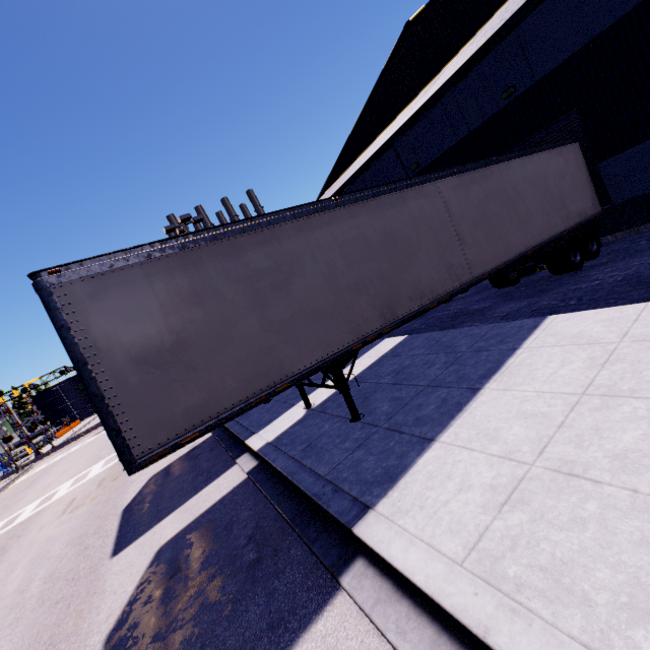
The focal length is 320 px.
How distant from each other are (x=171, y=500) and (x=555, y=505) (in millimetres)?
7841

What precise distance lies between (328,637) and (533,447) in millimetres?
2700

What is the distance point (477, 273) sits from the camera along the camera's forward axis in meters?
7.90

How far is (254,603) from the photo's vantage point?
3678 mm

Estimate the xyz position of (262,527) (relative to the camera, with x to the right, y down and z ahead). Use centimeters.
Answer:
(-95, 307, 492)

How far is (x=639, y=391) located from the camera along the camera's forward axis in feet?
11.3

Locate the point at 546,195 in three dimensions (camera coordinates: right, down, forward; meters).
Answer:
(6.68, -3.90, 9.79)

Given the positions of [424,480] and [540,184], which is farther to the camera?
[540,184]

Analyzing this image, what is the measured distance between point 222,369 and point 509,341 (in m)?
5.08

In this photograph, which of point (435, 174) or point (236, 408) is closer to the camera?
point (236, 408)

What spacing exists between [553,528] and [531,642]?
33.9 inches

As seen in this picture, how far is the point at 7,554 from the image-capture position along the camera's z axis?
32.9ft

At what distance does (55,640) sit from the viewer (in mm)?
4852

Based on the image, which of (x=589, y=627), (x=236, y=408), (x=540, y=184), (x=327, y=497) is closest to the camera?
(x=589, y=627)

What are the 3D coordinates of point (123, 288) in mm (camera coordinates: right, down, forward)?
(-2772, -496, 4469)

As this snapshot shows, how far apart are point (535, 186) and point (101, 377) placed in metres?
11.6

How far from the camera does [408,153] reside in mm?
16391

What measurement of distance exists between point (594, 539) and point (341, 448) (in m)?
3.50

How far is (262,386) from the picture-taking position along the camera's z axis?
5.18 metres

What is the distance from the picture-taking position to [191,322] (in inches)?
189

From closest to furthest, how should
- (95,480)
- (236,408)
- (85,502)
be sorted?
(236,408)
(85,502)
(95,480)

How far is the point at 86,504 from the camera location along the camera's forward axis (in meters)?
10.8

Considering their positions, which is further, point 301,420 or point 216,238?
point 301,420
